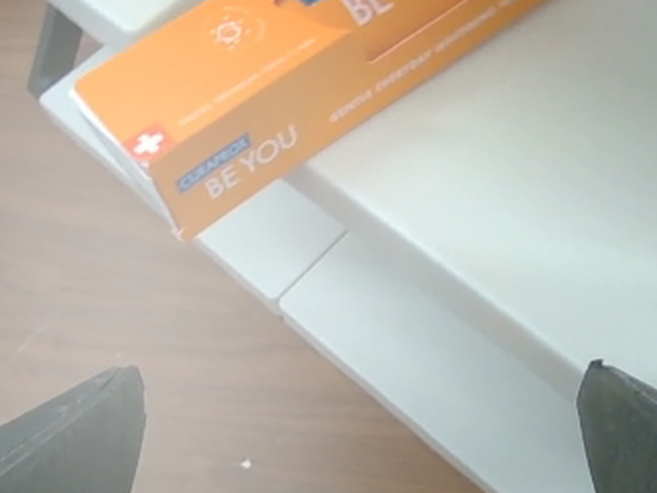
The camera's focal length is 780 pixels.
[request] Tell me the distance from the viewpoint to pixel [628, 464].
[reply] about 4.6 inches
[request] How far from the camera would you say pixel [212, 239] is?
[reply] about 18.0 inches
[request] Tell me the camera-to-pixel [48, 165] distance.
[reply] about 21.2 inches
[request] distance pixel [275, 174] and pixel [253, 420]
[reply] about 9.7 inches
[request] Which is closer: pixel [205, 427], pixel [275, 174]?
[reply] pixel [275, 174]
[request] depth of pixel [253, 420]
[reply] about 16.9 inches
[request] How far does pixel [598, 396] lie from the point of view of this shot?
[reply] about 5.3 inches
